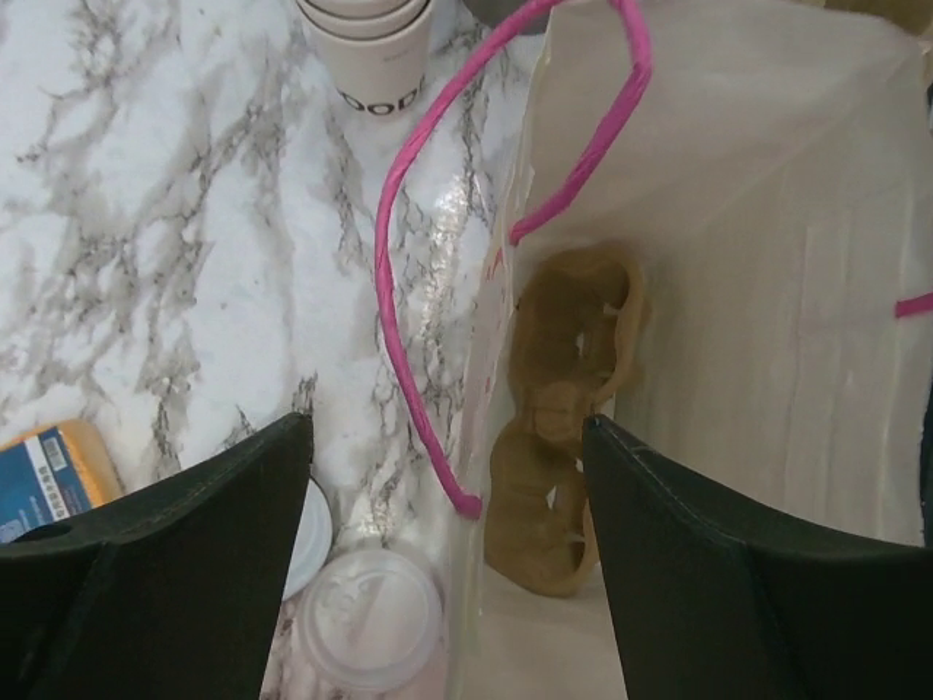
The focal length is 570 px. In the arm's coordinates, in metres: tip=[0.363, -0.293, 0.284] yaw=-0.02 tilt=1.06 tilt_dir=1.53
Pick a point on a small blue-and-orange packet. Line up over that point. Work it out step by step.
Small blue-and-orange packet: pixel (51, 474)
Where the gripper would land: (448, 450)
Gap right in the picture ≈ -0.248 m
Gap up in the picture ≈ -0.017 m
Picture right, in the arm's axes = (cos(yaw), sin(yaw)) = (cos(-0.02), sin(-0.02)) = (1.000, -0.020)
Picture up, in the arm's axes = (-sin(yaw), cos(yaw)) = (0.020, 1.000)
Move = gap right · picture right + gap up · picture up = -0.248 · (1.000, -0.020) + (-0.017) · (0.020, 1.000) = (-0.248, -0.012) m
Goal = tip + move = (0.363, -0.293) + (-0.248, -0.012) = (0.115, -0.305) m
Length of the move = √((-0.248)² + (-0.012)²) = 0.248 m
Lined up to begin with (within 0.02 m)? 0.248 ≥ 0.02, so no
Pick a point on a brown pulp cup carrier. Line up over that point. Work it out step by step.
Brown pulp cup carrier: pixel (561, 425)
Where the gripper would land: (448, 450)
Gap right in the picture ≈ 0.072 m
Gap up in the picture ≈ 0.014 m
Picture right, in the arm's axes = (cos(yaw), sin(yaw)) = (cos(-0.02), sin(-0.02)) = (1.000, -0.020)
Picture up, in the arm's axes = (-sin(yaw), cos(yaw)) = (0.020, 1.000)
Move = gap right · picture right + gap up · picture up = 0.072 · (1.000, -0.020) + 0.014 · (0.020, 1.000) = (0.072, 0.013) m
Goal = tip + move = (0.363, -0.293) + (0.072, 0.013) = (0.435, -0.280) m
Length of the move = √(0.072² + 0.013²) = 0.073 m
Lined up to begin with (within 0.02 m)? 0.073 ≥ 0.02, so no
